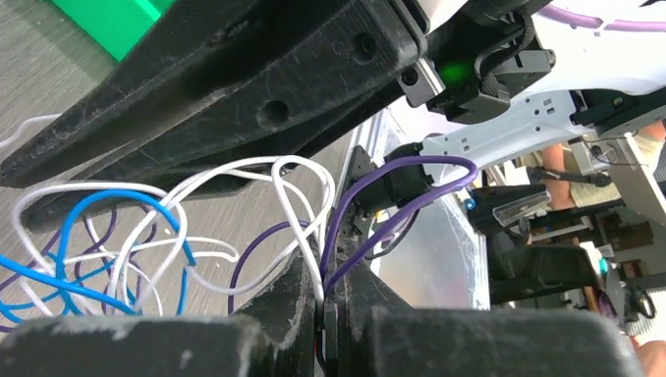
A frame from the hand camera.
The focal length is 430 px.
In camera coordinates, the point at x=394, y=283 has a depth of 27.2 inches.
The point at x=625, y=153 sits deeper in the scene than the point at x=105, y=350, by 36.9 inches.
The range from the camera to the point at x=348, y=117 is 6.3 inches.
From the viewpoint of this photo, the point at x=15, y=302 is 11.0 inches away.
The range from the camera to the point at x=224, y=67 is 5.4 inches.
